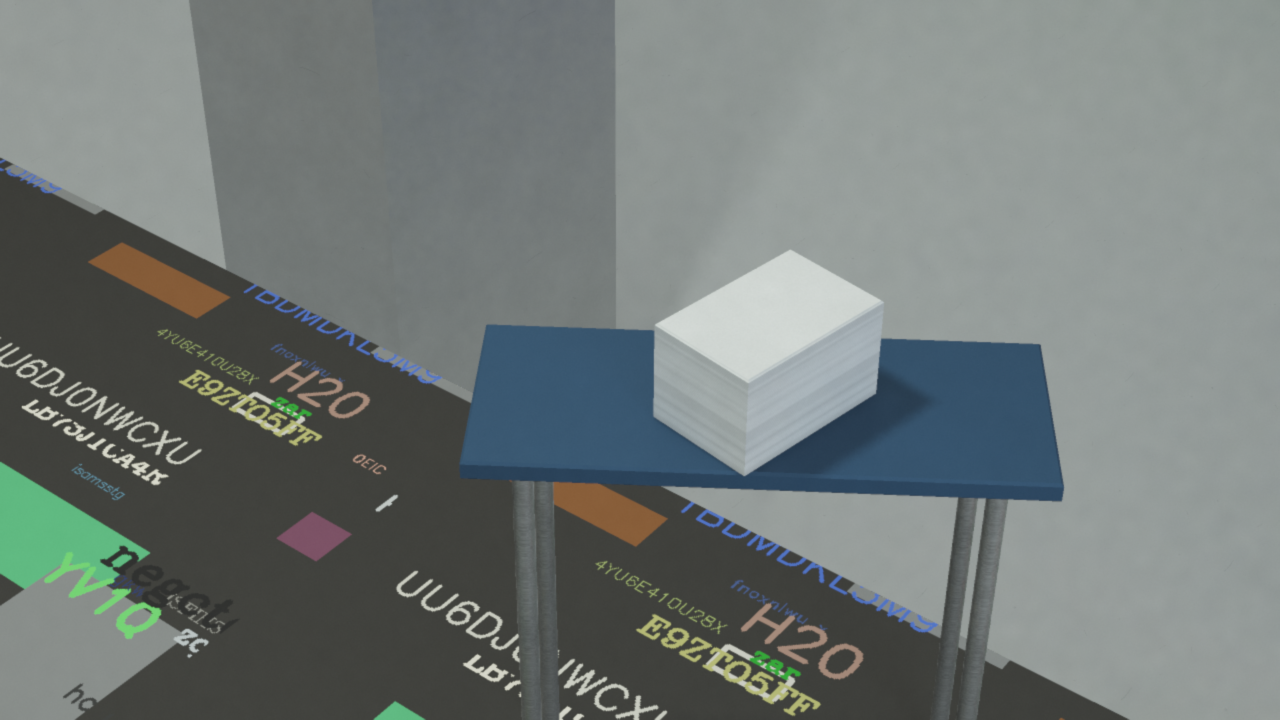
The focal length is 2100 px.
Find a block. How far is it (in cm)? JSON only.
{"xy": [766, 360], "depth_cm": 68.7}
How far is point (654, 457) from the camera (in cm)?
71.1
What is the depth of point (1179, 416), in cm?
213.2
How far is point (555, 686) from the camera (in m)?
0.870
